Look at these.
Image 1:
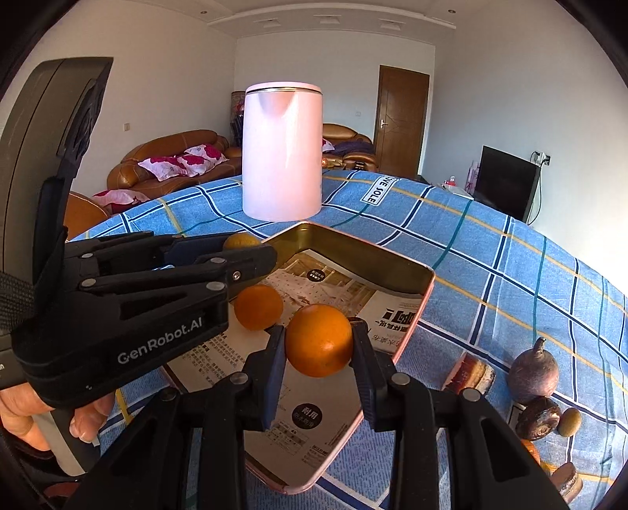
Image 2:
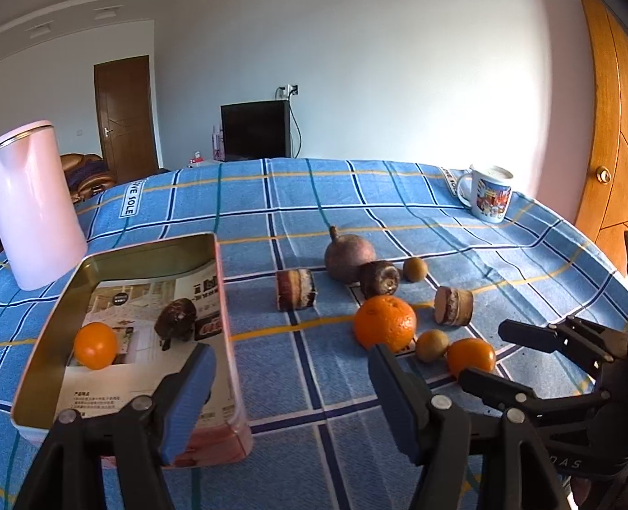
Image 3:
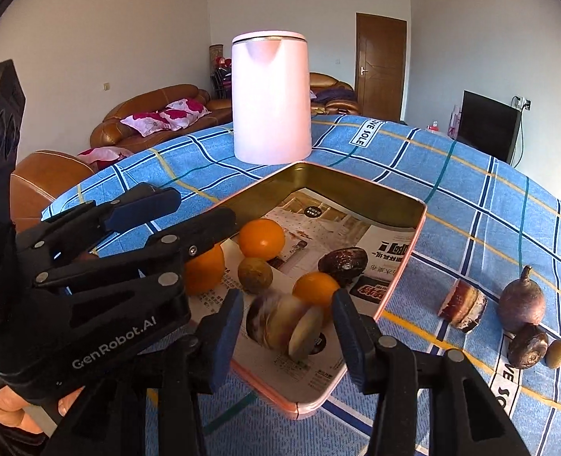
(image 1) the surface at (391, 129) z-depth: 3.544 m
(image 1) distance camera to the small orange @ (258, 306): 0.177 m
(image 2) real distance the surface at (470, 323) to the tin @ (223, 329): 0.214 m
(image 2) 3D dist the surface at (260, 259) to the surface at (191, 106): 3.124 m
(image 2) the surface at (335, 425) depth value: 0.141 m
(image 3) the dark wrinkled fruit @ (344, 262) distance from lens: 0.158 m
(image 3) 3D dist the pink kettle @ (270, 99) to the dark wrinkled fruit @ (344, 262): 0.271 m
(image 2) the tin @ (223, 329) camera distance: 0.147 m
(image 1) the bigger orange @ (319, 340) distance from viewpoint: 0.102 m
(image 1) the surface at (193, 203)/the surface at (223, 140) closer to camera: the surface at (193, 203)
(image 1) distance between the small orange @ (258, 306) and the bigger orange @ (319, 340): 0.087 m
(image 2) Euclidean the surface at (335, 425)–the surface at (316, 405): 0.019 m
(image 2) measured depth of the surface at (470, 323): 0.223 m
